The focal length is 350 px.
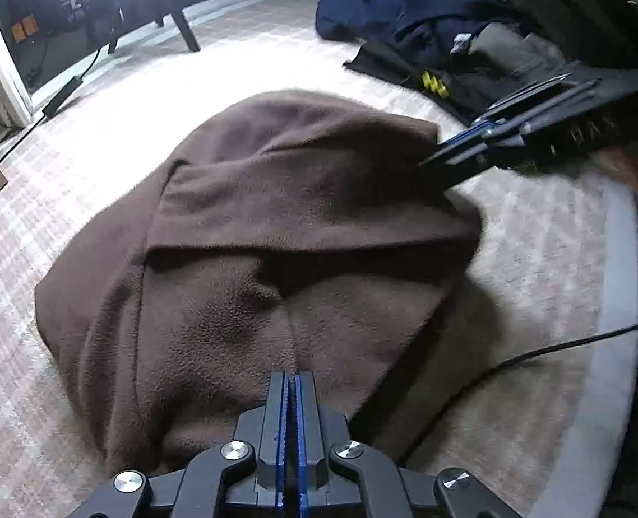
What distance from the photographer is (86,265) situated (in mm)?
147

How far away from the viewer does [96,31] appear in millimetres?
374

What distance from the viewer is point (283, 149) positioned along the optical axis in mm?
166

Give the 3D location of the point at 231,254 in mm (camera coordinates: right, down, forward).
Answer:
(-37, -2, 145)

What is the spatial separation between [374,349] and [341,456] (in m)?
0.074

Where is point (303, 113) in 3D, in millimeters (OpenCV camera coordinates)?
(-7, -81, 179)

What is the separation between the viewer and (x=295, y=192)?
16.3cm

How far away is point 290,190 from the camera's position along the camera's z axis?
0.533 feet

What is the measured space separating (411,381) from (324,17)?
1.624 feet

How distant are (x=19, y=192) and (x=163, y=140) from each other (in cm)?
17.2

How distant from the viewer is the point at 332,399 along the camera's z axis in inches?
5.15

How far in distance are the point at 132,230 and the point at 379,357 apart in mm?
131

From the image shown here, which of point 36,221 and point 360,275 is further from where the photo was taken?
point 36,221

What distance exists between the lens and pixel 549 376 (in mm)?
186

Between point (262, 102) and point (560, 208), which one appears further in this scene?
point (560, 208)

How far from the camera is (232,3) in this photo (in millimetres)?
540

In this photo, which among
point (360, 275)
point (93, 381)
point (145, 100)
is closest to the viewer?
point (93, 381)

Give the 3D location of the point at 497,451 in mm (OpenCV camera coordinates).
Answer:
(108, 110, 161)

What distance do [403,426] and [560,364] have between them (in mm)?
127

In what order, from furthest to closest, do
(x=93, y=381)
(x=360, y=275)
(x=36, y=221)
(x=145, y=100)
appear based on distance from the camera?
(x=145, y=100) → (x=36, y=221) → (x=360, y=275) → (x=93, y=381)

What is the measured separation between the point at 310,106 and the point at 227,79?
0.775 feet

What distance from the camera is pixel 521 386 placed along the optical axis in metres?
0.183

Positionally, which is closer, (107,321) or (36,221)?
(107,321)
